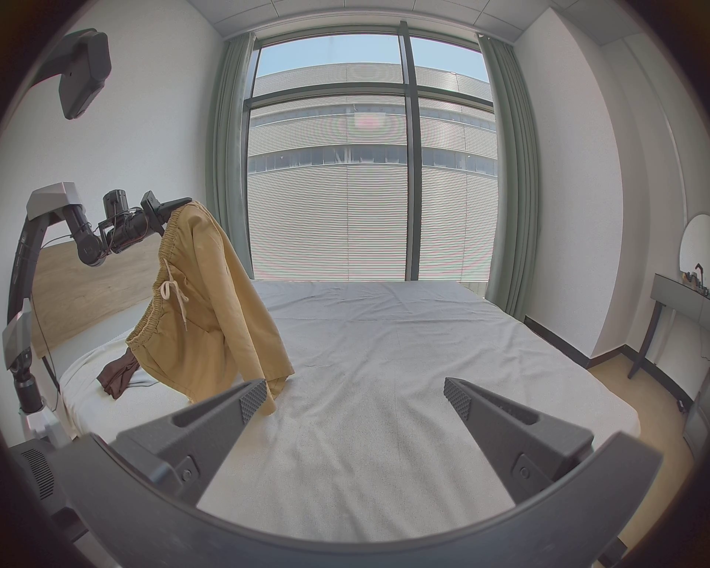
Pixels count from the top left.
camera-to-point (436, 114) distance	118.9 centimeters
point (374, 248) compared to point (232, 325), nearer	point (232, 325)
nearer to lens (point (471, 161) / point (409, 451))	point (409, 451)
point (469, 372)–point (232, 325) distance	59.9 centimeters
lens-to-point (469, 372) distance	46.5 centimeters
